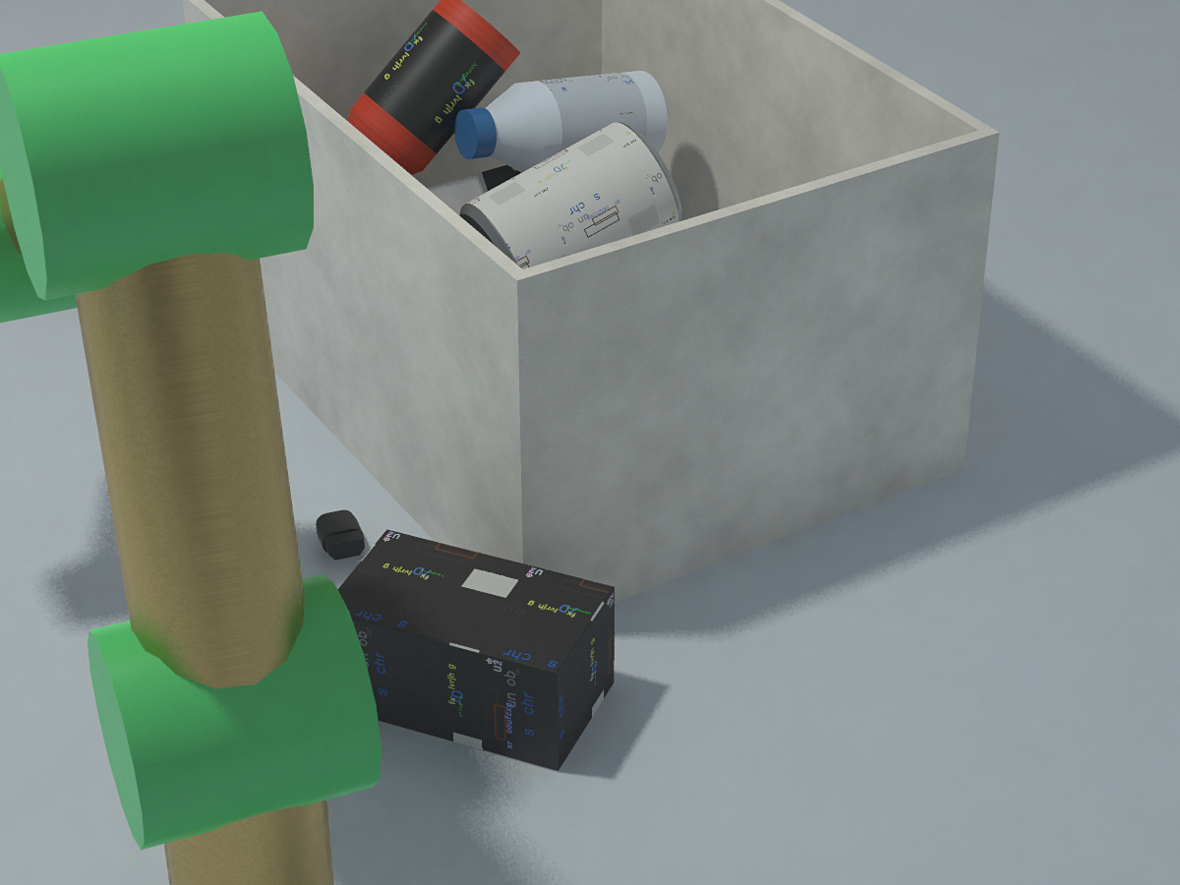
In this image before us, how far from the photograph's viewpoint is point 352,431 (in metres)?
1.41

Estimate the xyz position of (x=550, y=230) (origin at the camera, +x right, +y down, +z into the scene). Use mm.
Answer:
(-22, -118, 1329)

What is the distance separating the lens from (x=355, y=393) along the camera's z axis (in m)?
1.39

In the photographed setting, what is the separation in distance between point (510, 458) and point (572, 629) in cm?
10.0

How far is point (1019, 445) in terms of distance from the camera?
142.9 centimetres

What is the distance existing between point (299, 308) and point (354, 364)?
0.236ft

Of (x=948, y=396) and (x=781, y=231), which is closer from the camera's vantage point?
(x=781, y=231)

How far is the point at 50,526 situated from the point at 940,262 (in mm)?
523

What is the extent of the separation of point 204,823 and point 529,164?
2.132ft

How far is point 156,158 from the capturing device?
2.599 ft

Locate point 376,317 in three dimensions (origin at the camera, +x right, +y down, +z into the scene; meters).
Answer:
(-0.118, -0.069, 1.325)

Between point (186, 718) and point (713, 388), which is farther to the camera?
point (713, 388)

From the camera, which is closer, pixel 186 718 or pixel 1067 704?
pixel 186 718

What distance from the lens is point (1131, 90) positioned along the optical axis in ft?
6.00

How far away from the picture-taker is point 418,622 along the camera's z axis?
3.891 feet

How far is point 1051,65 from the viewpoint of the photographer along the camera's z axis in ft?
6.12

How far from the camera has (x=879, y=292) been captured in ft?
4.25
